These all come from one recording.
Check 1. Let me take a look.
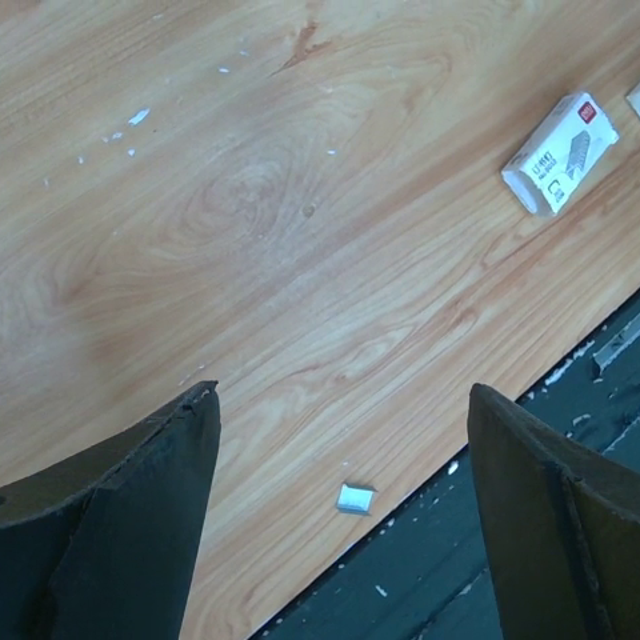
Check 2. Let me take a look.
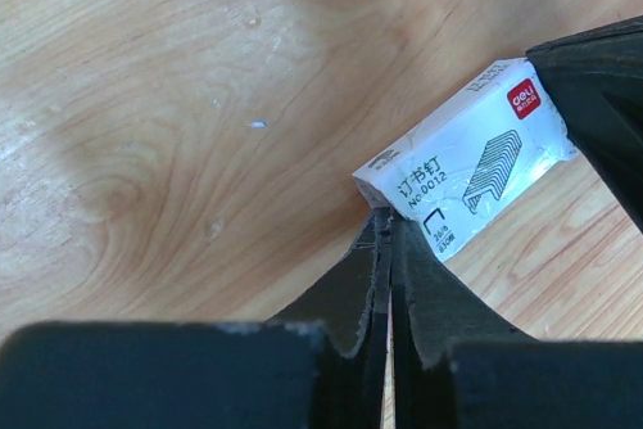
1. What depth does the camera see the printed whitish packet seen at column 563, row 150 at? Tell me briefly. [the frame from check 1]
It's roughly 10.8 inches from the lens.
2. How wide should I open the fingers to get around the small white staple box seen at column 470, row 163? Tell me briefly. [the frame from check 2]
My estimate is 1.3 inches.
